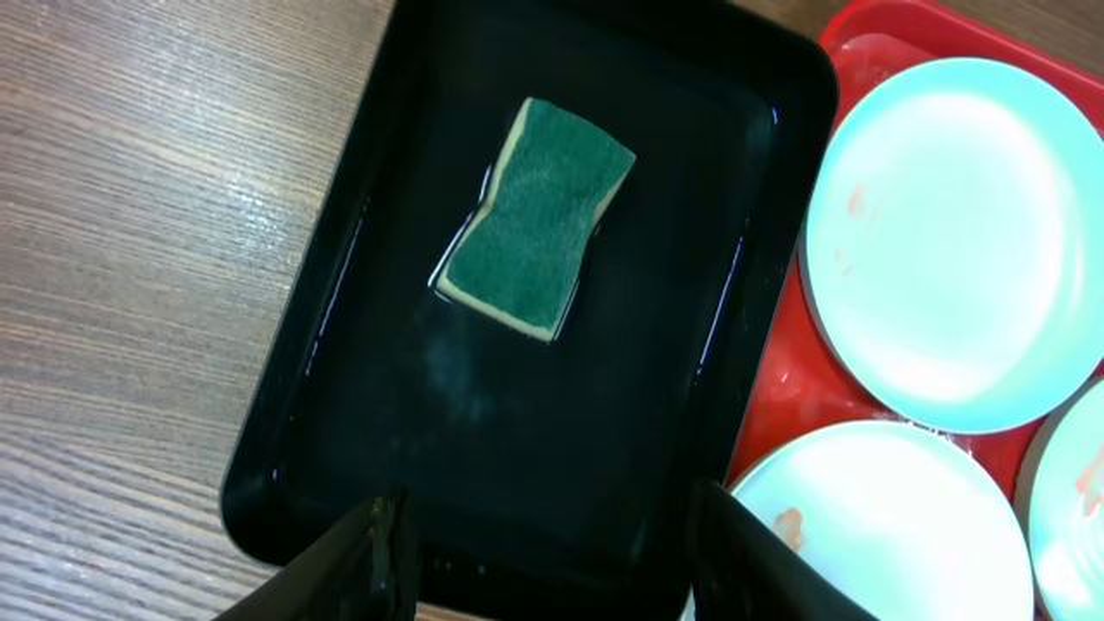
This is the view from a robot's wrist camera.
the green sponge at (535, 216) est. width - 4.7 centimetres
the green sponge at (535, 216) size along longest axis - 8.9 centimetres
